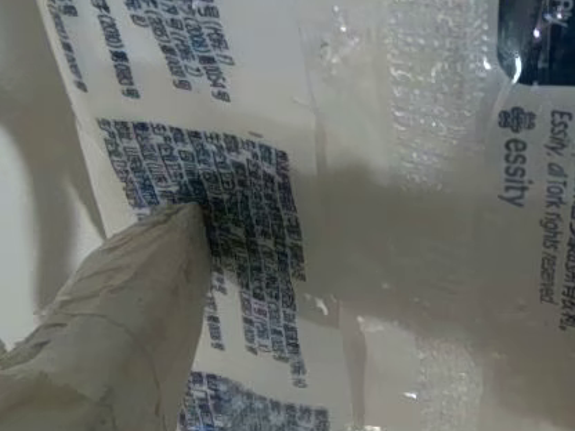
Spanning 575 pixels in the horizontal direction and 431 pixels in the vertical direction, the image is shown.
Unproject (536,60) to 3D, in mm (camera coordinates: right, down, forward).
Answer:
(25, -15, 87)

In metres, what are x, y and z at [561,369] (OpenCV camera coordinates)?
(0.035, 0.020, 0.111)

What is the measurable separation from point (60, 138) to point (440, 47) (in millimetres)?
72

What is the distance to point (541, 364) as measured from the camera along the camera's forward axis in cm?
11.2

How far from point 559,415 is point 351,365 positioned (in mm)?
29

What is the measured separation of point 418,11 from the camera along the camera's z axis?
0.089m

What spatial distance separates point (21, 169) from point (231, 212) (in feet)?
0.177

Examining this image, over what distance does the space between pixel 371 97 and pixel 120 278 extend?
0.033m

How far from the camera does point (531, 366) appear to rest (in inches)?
4.42

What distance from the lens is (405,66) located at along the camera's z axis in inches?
3.64

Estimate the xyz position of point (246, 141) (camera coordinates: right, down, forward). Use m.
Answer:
(-0.004, -0.008, 0.100)

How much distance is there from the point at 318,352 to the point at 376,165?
36 mm

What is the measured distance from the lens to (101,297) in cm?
10.0

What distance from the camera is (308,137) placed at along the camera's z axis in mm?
98

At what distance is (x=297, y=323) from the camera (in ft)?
0.395

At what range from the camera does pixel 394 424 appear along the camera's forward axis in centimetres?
12.9

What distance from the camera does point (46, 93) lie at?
5.46 inches
